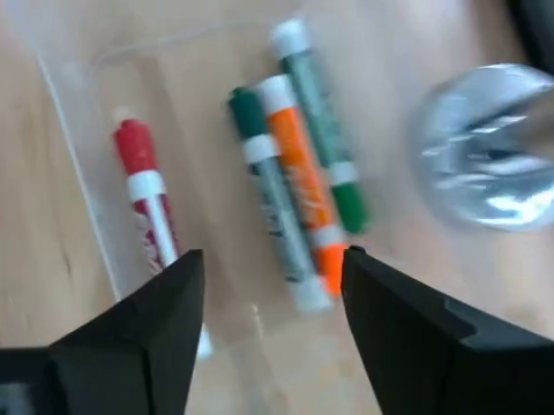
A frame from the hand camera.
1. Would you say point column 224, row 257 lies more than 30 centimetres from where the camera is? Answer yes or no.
no
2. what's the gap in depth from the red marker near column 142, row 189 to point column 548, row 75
6.9 centimetres
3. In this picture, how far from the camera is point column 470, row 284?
23.1 centimetres
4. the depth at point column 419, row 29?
24.2 centimetres
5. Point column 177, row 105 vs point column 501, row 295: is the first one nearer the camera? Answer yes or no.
yes
